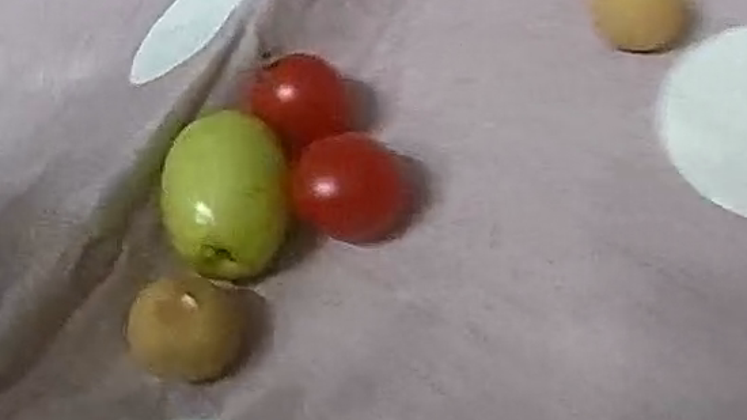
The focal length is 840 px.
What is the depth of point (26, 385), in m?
0.204
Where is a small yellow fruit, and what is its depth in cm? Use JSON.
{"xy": [640, 7], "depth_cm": 21.1}
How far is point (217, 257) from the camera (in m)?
0.211
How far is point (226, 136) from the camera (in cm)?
21.4
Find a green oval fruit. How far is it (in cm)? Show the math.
Location: (224, 178)
Opposite edges: (219, 112), (227, 279)
Size in pixels = √((227 - 219)² + (279 - 112)²) = 167 px
Real size ≈ 4.4 cm
Depth = focal length × real size / size in pixels = 840 × 4.4 / 167 = 22.1 cm
